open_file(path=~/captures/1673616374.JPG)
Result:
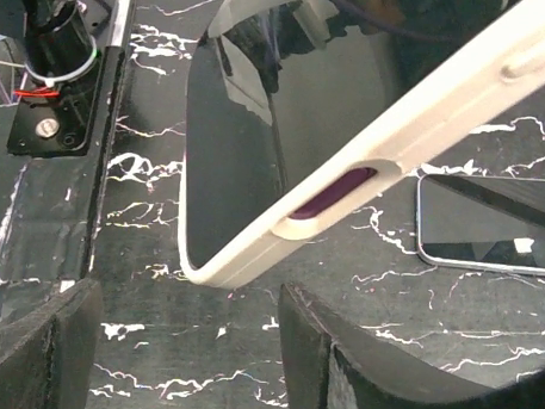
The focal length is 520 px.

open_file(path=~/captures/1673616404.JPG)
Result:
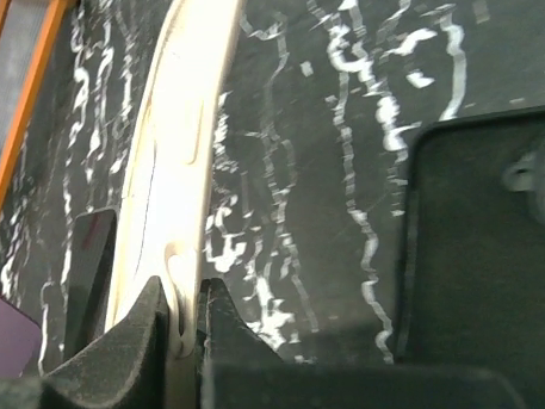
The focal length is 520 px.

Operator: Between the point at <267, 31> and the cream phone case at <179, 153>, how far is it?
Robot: 21.8 centimetres.
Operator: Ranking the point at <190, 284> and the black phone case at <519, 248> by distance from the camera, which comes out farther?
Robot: The black phone case at <519, 248>.
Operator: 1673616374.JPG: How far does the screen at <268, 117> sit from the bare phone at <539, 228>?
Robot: 32.5 centimetres.
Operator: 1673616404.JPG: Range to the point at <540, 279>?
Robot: 19.6 centimetres.
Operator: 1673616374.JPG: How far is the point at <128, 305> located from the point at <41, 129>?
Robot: 17.8 centimetres.
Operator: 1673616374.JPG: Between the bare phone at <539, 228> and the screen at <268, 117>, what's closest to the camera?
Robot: The screen.
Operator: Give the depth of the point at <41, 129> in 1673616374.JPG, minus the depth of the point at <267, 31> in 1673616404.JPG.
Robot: 9.3 centimetres.
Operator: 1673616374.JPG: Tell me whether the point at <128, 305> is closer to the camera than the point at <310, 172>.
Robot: No.
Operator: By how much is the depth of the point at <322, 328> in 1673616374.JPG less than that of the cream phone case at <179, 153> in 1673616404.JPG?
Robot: 2.4 centimetres.
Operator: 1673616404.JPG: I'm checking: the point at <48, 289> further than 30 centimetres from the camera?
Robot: Yes.
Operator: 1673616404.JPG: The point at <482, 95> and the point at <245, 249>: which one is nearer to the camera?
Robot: The point at <482, 95>.
